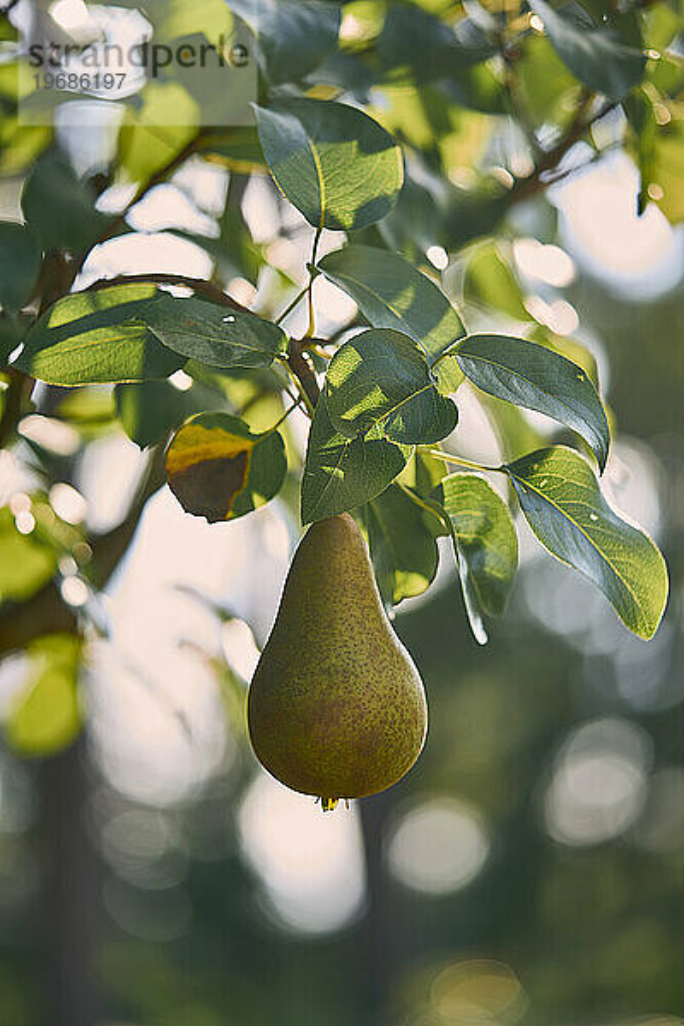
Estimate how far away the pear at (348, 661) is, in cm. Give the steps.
Edge pixels: (299, 542), (396, 784)
Real size ~ 9.1 cm
Size in the image = sqrt((396 - 299)**2 + (784 - 542)**2) = 261 px
Focal length ~ 4100 px
Distance = focal length * real size / size in the image = 4100 * 9.1 / 261 = 143.0 cm
